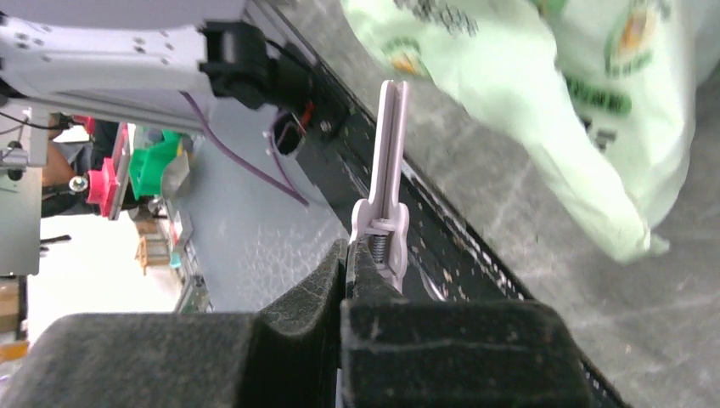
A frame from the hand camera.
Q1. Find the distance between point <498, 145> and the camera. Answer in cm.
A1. Looks like 33.0 centimetres.

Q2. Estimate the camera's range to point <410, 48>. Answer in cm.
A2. Roughly 25.0 centimetres.

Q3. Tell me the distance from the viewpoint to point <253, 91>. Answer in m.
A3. 0.439 metres.

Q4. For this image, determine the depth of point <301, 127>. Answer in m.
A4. It's roughly 0.528 metres from the lens.

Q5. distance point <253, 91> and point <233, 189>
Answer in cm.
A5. Somewhere around 28.8 centimetres.

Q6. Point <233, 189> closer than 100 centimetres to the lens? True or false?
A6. true

